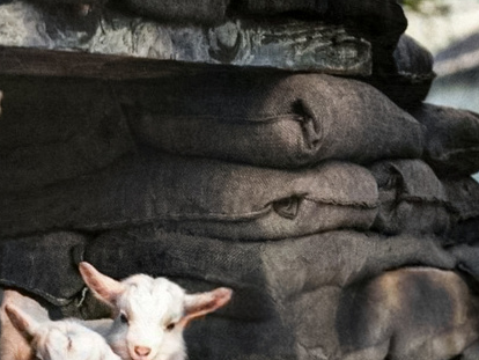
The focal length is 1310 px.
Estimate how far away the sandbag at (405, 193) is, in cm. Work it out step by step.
Edge pixels: (376, 216), (451, 215)
Actual span ≈ 28.1 cm
Apparent span = √((451 - 376)² + (216 - 215)²) = 75 px
Distance from the camera = focal length · actual span / apparent span = 1310 · 28.1 / 75 = 490.8 cm
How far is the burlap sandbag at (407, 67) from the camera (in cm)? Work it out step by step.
Edge pixels: (406, 33), (406, 109)
Actual span ≈ 30.6 cm
Apparent span = 109 - 33 = 76 px
Distance from the camera = focal length · actual span / apparent span = 1310 · 30.6 / 76 = 527.4 cm
